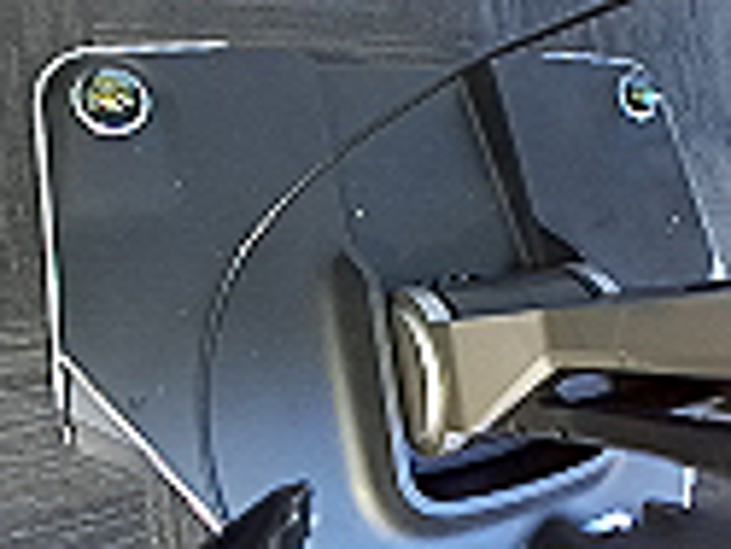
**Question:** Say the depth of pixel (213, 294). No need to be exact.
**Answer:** 0.40 metres

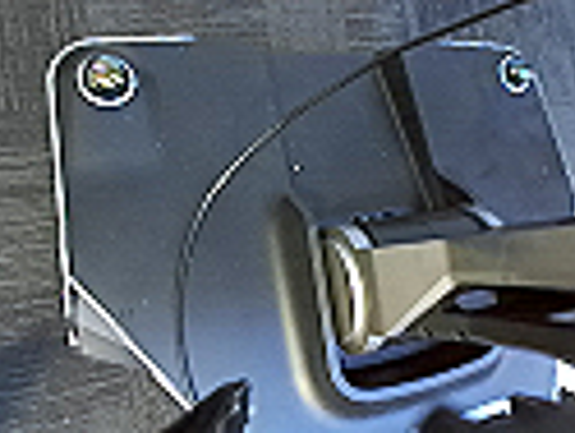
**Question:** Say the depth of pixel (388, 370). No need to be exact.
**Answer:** 0.46 metres

